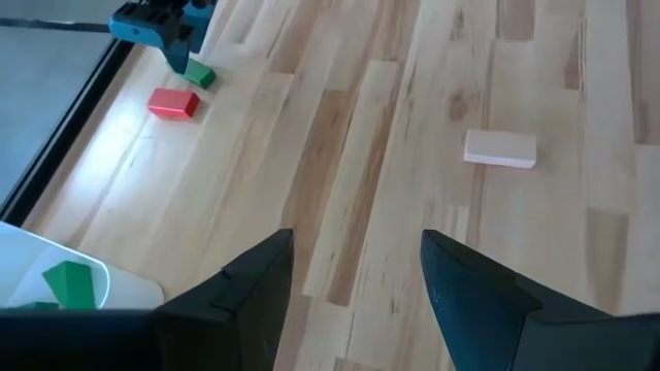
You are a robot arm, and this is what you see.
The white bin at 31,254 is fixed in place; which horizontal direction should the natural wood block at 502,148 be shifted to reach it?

left

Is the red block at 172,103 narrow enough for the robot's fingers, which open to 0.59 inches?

no

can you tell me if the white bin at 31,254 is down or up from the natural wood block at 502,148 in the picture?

down

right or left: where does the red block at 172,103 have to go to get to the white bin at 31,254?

left

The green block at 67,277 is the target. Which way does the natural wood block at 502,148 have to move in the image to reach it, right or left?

left

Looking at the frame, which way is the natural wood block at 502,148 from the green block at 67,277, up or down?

up

